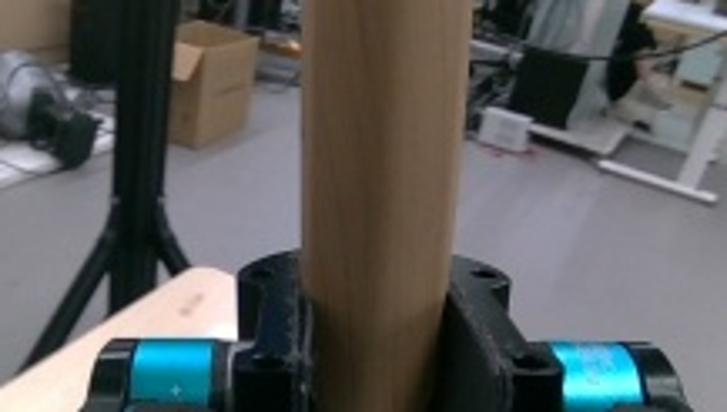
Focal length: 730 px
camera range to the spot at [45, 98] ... 2.31 metres
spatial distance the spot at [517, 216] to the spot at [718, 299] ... 0.69 metres
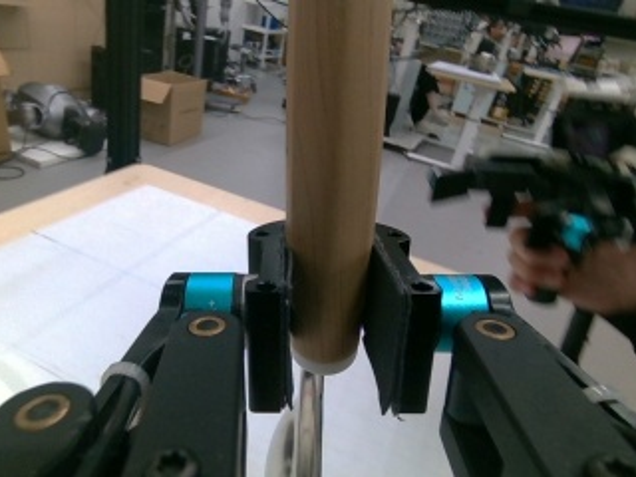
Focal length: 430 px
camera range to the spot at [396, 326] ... 0.08 metres
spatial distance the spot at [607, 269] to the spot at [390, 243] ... 0.30 metres
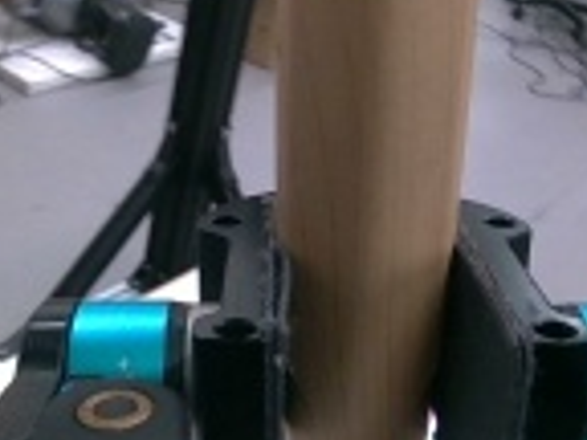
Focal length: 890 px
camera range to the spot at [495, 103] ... 2.85 metres
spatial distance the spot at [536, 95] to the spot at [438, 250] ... 3.02 metres
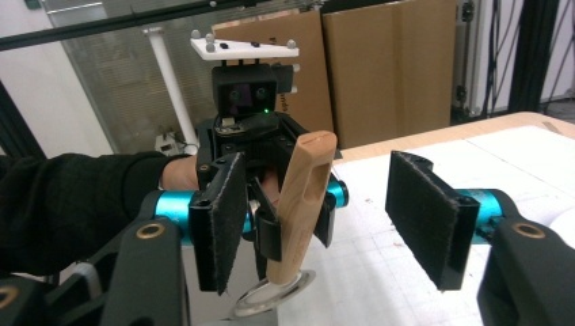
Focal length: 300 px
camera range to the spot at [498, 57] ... 1.21 metres
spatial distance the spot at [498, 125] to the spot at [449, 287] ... 0.65 metres
